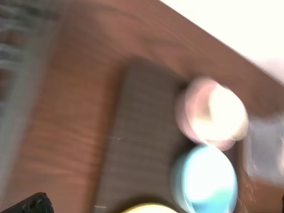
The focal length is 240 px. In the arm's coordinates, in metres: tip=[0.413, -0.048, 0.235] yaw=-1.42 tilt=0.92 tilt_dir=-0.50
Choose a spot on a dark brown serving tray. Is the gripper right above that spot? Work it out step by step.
Dark brown serving tray: at (141, 134)
Going straight down, the gripper lands at: (33, 183)
Error right in the image ≈ 0.142 m
Error up in the image ≈ 0.073 m
Image right, in the arm's axes = (cos(yaw), sin(yaw)) = (cos(-1.42), sin(-1.42)) = (0.150, -0.989)
Image up, in the arm's axes = (-sin(yaw), cos(yaw)) = (0.989, 0.150)
Move = error right × image right + error up × image up = 0.142 × (0.150, -0.989) + 0.073 × (0.989, 0.150) = (0.093, -0.129) m
New position = tip + move = (0.413, -0.048) + (0.093, -0.129) = (0.506, -0.177) m
Length of the move = √(0.093² + (-0.129)²) = 0.159 m
Lined up (within 0.02 m)? 0.159 ≥ 0.02, so no
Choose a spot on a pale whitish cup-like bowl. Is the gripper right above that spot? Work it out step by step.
Pale whitish cup-like bowl: at (214, 114)
Going straight down, the gripper lands at: (33, 183)
Error right in the image ≈ 0.219 m
Error up in the image ≈ 0.102 m
Image right, in the arm's axes = (cos(yaw), sin(yaw)) = (cos(-1.42), sin(-1.42)) = (0.150, -0.989)
Image up, in the arm's axes = (-sin(yaw), cos(yaw)) = (0.989, 0.150)
Move = error right × image right + error up × image up = 0.219 × (0.150, -0.989) + 0.102 × (0.989, 0.150) = (0.134, -0.201) m
New position = tip + move = (0.413, -0.048) + (0.134, -0.201) = (0.547, -0.249) m
Length of the move = √(0.134² + (-0.201)²) = 0.242 m
Lined up (within 0.02 m)? 0.242 ≥ 0.02, so no
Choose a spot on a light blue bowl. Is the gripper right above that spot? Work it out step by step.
Light blue bowl: at (205, 181)
Going straight down, the gripper lands at: (33, 183)
Error right in the image ≈ 0.274 m
Error up in the image ≈ 0.001 m
Image right, in the arm's axes = (cos(yaw), sin(yaw)) = (cos(-1.42), sin(-1.42)) = (0.150, -0.989)
Image up, in the arm's axes = (-sin(yaw), cos(yaw)) = (0.989, 0.150)
Move = error right × image right + error up × image up = 0.274 × (0.150, -0.989) + 0.001 × (0.989, 0.150) = (0.042, -0.271) m
New position = tip + move = (0.413, -0.048) + (0.042, -0.271) = (0.455, -0.319) m
Length of the move = √(0.042² + (-0.271)²) = 0.274 m
Lined up (within 0.02 m)? 0.274 ≥ 0.02, so no
